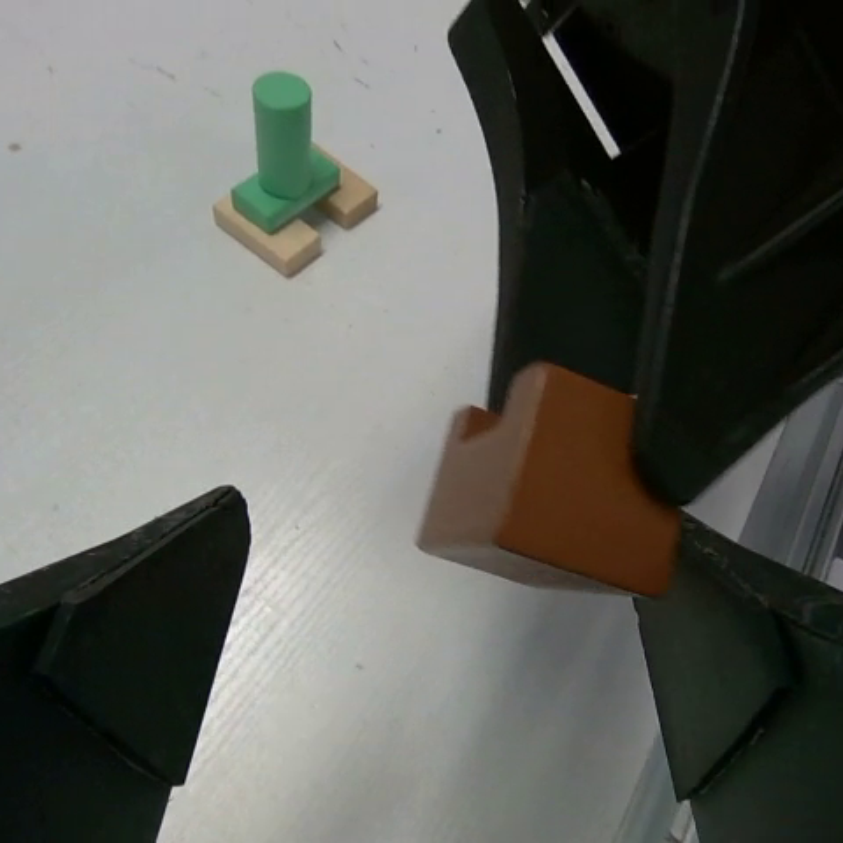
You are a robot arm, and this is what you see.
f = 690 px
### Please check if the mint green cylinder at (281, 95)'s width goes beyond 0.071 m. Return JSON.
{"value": false}

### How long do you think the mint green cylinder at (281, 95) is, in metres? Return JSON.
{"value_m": 0.065}

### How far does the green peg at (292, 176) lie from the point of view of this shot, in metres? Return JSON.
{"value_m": 0.382}

